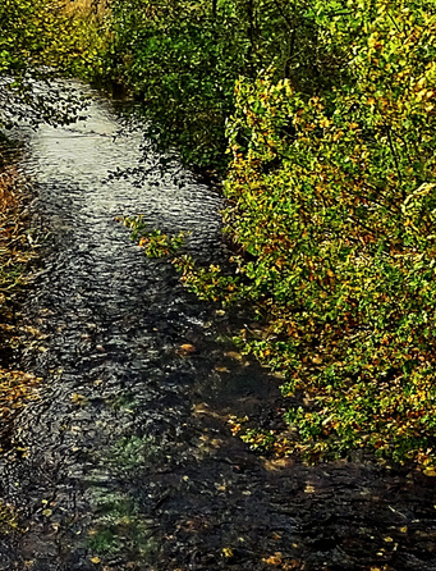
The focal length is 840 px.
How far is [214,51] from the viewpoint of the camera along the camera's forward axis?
14160 mm

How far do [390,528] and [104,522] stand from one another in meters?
2.88

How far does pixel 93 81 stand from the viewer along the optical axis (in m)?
27.2

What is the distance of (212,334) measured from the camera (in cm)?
1234

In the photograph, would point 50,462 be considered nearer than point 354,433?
No

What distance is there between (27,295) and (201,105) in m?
4.43

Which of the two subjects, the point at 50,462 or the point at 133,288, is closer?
the point at 50,462

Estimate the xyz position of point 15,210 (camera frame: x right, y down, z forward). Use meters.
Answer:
(-4.04, -1.48, 16.46)

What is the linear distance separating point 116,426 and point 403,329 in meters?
4.59

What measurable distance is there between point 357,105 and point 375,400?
2.64 metres

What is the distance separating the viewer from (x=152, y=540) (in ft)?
26.5

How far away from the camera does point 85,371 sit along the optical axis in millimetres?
11141

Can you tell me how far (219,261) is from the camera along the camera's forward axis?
1487 centimetres

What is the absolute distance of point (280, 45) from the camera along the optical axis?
13874mm

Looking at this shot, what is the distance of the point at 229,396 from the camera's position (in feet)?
35.3

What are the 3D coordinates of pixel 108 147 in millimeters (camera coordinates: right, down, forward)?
(-2844, -3505, 21420)

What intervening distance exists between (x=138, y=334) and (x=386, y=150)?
5967 mm

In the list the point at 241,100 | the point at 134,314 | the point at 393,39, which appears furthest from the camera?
the point at 134,314

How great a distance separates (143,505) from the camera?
8.58 m

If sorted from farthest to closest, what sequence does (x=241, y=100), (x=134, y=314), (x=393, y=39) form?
(x=134, y=314) > (x=241, y=100) > (x=393, y=39)

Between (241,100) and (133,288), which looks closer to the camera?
(241,100)

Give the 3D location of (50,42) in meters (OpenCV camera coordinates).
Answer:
(-3.58, -5.13, 17.75)

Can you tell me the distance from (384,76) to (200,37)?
25.4 ft
